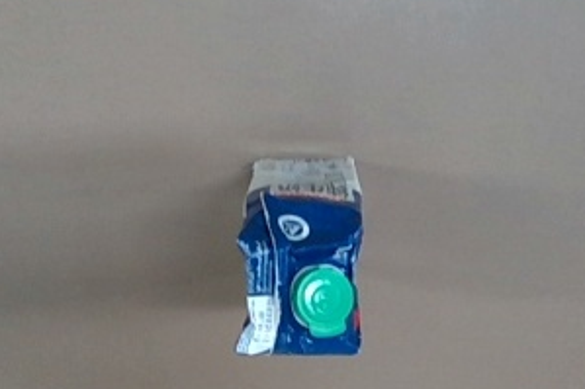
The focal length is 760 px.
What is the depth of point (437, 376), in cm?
61.2
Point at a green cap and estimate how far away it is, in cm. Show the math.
Position in the image: (323, 298)
Edges: (323, 264), (323, 337)
Size in pixels = 337 - 264 = 73 px
Actual size ≈ 3.7 cm
Distance from the camera = focal length * actual size / size in pixels = 760 * 3.7 / 73 = 38.5 cm
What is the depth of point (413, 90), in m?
0.558
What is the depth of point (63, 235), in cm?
59.8
